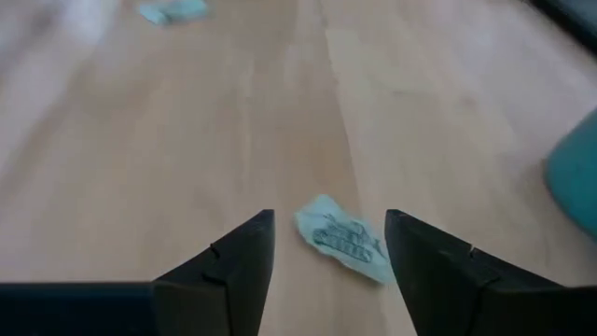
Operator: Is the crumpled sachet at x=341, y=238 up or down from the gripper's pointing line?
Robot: down
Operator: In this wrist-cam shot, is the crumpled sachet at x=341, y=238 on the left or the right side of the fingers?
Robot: right
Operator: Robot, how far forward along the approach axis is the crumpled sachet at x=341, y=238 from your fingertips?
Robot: about 0.04 metres
